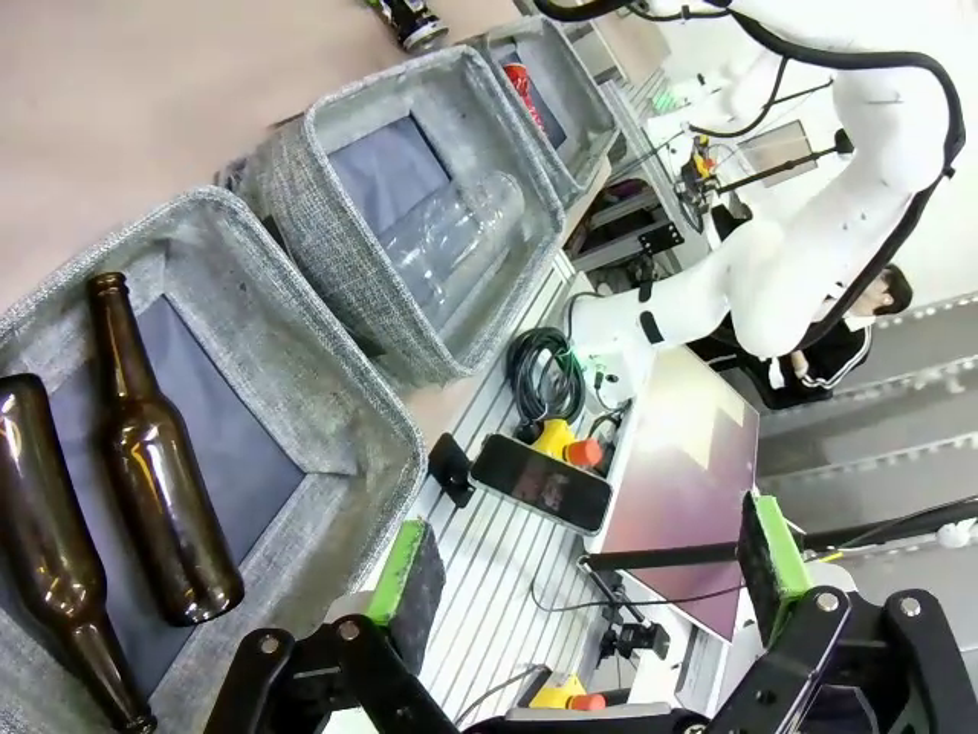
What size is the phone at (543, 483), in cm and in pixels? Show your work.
Physical span ≈ 15.7 cm
Edges: (480, 455), (605, 512)
Span in pixels = √((605 − 480)² + (512 − 455)²) = 137 px
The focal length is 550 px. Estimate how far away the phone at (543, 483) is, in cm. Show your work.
Distance = focal length × physical span / span in pixels = 550 × 15.7 / 137 = 63.0 cm
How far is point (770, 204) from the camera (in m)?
2.64
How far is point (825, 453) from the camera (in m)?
2.84
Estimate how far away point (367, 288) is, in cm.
34.8
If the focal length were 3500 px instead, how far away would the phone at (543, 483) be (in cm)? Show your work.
Distance = focal length × physical span / span in pixels = 3500 × 15.7 / 137 = 401.1 cm
